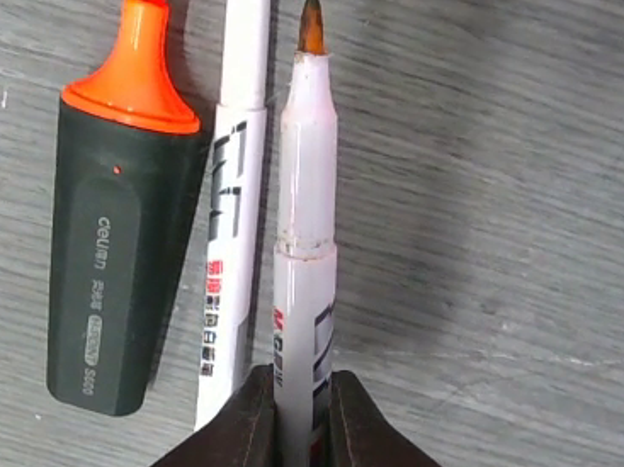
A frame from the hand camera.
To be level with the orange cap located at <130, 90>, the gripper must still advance 1 in.
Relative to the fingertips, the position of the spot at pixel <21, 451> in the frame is lower.
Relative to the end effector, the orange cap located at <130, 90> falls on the left.
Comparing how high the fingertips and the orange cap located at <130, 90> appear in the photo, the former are lower.
